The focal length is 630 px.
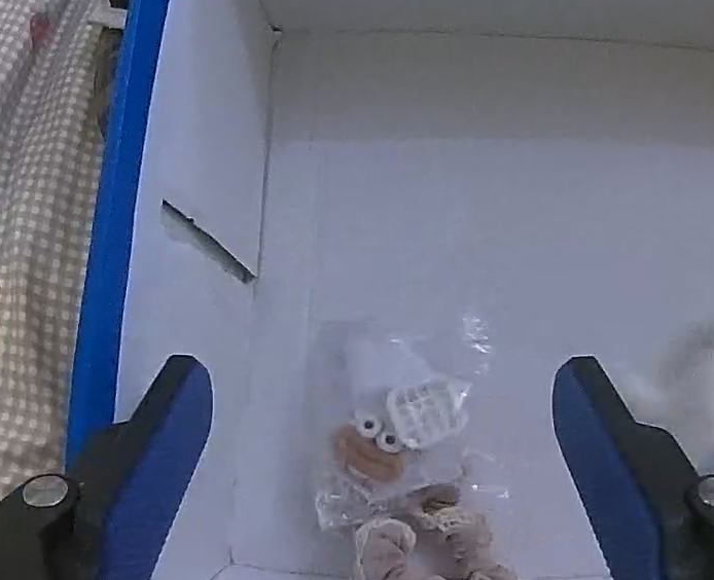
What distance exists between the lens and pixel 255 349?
0.739 ft

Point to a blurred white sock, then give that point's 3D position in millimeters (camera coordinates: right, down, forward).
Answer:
[709,362], at (127, 30, 205)

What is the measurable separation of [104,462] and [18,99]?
0.275 meters

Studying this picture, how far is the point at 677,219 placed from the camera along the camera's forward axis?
0.218m

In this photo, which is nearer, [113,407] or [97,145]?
[113,407]

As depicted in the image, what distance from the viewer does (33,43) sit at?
29.4 cm

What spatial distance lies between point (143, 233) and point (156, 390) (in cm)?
4.0

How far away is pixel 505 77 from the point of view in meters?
0.236

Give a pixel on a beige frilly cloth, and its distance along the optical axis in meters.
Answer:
(436, 568), 0.189 meters

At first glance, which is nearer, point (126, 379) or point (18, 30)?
point (126, 379)

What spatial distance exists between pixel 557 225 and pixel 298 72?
11.9 cm

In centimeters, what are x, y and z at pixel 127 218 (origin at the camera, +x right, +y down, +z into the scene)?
(-4.7, -1.4, 12.3)

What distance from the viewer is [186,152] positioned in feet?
0.512

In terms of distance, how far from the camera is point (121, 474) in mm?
84

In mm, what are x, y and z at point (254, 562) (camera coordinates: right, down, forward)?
(-36, 97, 208)

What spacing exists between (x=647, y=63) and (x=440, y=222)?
112mm

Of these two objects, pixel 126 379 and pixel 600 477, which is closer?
pixel 600 477

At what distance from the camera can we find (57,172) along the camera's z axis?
0.913 ft

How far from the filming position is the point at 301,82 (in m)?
0.244
